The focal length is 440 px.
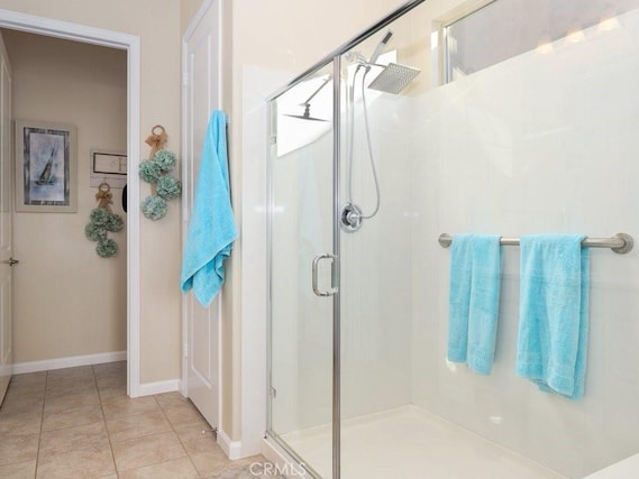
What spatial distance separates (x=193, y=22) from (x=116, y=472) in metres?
2.52

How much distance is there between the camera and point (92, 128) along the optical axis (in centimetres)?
365

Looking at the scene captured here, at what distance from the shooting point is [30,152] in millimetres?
3427

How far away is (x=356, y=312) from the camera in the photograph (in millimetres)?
1929

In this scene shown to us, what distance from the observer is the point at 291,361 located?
85.5 inches

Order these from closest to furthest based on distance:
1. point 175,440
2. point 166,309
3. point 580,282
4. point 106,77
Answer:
point 580,282, point 175,440, point 166,309, point 106,77

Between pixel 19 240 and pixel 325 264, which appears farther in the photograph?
pixel 19 240

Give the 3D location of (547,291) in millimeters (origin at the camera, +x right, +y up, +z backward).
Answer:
(768, -174, -1524)

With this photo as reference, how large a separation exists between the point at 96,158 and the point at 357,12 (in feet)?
8.03

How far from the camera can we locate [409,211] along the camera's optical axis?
191 centimetres

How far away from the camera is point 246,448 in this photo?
219cm

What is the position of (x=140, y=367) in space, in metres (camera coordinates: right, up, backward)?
(-1.21, -0.87, -2.97)

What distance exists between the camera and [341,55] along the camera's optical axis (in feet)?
5.92

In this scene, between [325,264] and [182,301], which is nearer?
[325,264]

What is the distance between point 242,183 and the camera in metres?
2.22

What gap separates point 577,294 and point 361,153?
98 cm

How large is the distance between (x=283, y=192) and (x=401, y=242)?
0.66m

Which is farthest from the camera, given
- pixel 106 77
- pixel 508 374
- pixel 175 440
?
pixel 106 77

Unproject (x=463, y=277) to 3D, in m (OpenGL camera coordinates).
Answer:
(0.57, -0.15, -1.80)

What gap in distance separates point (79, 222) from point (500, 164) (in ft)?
10.7

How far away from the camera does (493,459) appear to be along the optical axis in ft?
5.64

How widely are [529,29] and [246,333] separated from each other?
1.73 metres

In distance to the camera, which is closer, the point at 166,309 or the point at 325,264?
the point at 325,264
